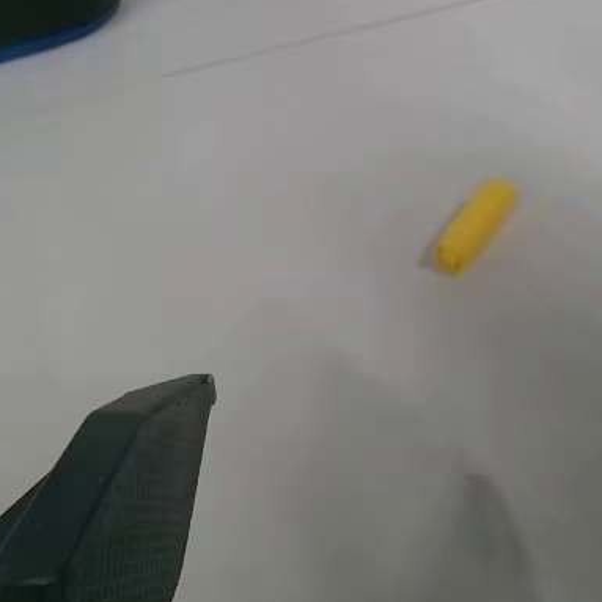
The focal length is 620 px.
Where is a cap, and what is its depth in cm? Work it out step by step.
Position in the image: (473, 227)
Edge pixels: (457, 213), (492, 238)
Size in pixels = √((492 - 457)² + (238 - 213)²) = 43 px
Physical size ≈ 1.3 cm
Depth = focal length × physical size / size in pixels = 620 × 1.3 / 43 = 18.7 cm
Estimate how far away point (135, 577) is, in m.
0.068
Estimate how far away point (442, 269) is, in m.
0.177
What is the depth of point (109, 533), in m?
0.063
